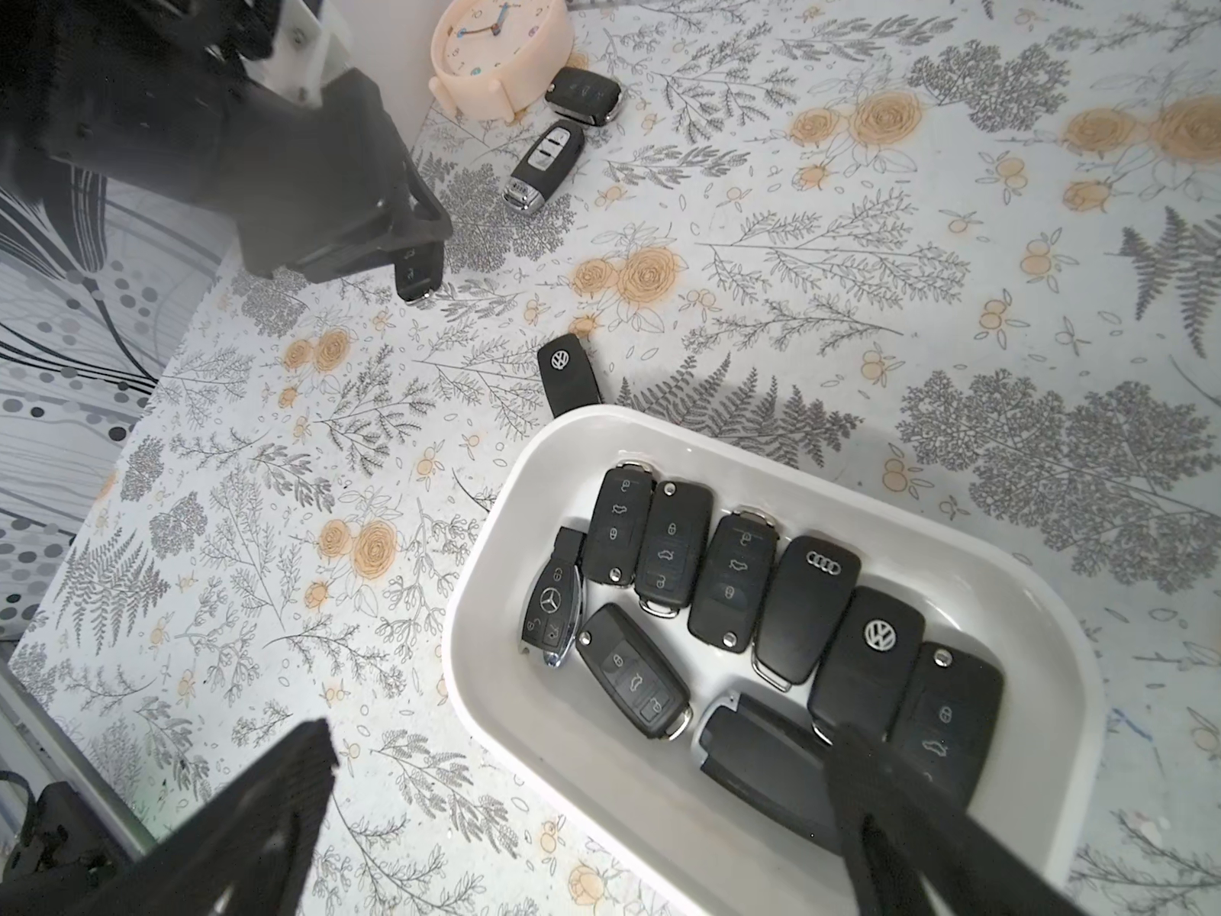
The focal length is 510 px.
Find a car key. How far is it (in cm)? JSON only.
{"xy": [623, 659], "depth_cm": 27.0}
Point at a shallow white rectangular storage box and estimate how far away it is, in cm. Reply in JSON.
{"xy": [623, 784], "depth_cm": 25.5}
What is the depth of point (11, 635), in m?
0.536
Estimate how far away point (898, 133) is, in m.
0.321
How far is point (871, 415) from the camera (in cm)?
28.0
